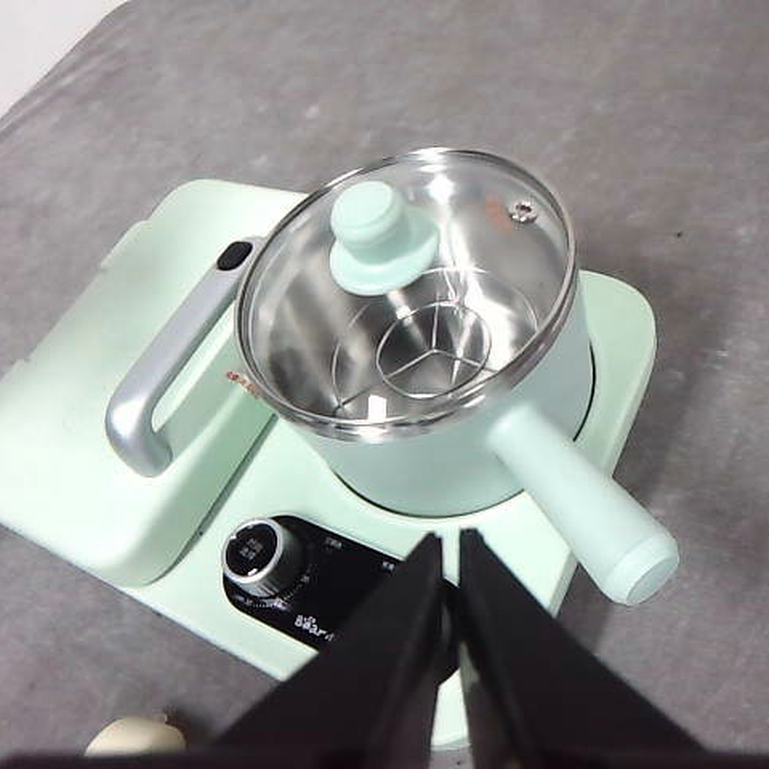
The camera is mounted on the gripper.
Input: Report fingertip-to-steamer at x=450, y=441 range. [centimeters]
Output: 16.3
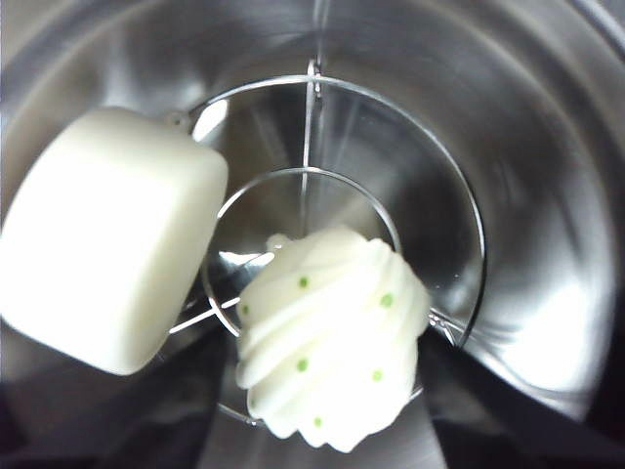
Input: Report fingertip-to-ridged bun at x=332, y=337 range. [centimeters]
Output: 2.3
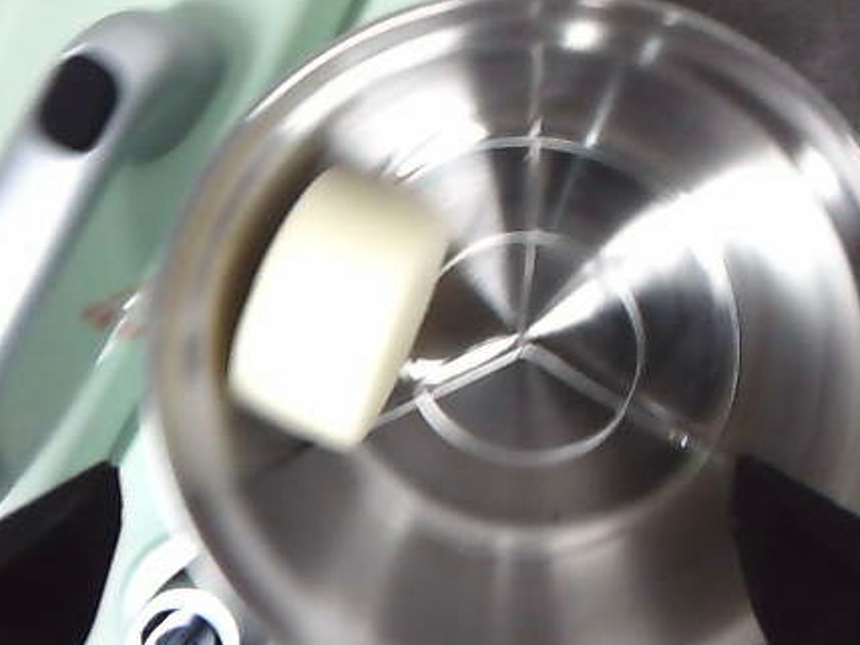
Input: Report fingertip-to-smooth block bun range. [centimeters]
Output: 7.3
